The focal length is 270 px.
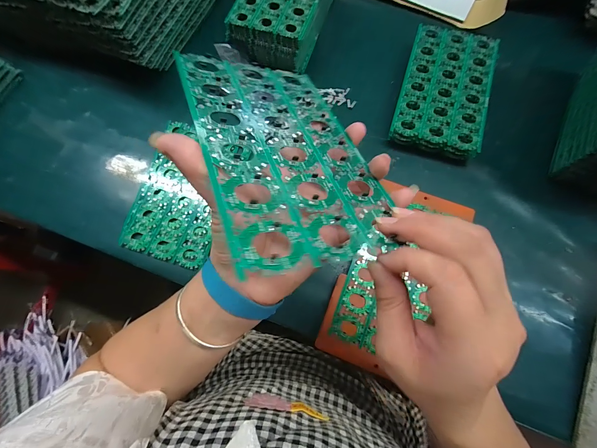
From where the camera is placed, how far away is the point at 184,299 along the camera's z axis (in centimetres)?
22.1

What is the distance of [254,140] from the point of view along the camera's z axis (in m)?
0.182

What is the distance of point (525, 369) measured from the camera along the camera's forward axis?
12.74 inches

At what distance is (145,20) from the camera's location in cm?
40.5

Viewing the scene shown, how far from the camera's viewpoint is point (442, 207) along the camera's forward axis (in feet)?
1.216

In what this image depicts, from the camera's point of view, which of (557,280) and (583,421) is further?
(557,280)

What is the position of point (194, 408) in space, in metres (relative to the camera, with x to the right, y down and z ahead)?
(-0.084, 0.149, 0.222)

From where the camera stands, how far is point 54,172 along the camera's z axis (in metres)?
0.417

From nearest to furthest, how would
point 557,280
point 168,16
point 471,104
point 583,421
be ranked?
point 583,421 → point 557,280 → point 471,104 → point 168,16

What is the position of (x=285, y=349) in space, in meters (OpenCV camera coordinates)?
(-0.017, 0.166, 0.366)

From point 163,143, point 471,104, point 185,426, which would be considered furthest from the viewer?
point 471,104

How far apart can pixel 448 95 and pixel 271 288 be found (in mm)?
386

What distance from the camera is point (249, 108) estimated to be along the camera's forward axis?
203mm

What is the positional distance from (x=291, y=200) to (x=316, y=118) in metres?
0.102

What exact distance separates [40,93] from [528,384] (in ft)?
2.702

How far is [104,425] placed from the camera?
0.196 m

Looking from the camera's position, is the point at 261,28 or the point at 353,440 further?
the point at 261,28

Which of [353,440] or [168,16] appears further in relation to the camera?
[168,16]

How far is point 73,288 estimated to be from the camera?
42.47 inches

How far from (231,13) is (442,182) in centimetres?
40.4

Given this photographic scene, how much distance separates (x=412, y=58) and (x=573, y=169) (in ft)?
0.872

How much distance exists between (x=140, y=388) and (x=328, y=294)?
0.689 feet

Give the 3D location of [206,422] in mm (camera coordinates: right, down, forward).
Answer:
(-67, 144, 200)
